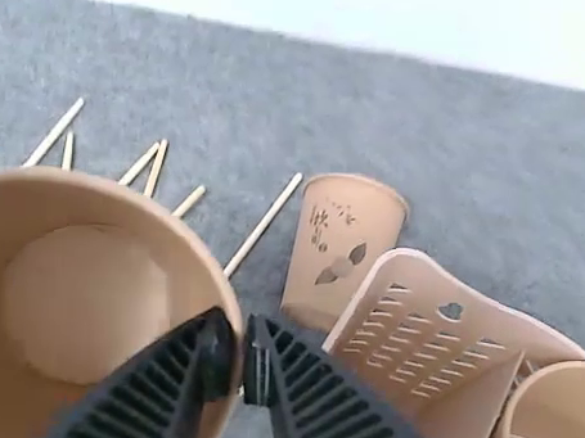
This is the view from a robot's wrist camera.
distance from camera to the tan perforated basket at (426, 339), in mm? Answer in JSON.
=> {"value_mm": 278}
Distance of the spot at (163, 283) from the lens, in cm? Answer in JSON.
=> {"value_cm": 18.8}
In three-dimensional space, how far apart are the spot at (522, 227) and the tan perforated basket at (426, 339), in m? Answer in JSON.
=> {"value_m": 0.206}
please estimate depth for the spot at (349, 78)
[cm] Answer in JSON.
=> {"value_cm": 49.4}
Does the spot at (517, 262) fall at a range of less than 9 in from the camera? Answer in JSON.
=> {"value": false}
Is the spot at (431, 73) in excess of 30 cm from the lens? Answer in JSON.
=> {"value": true}
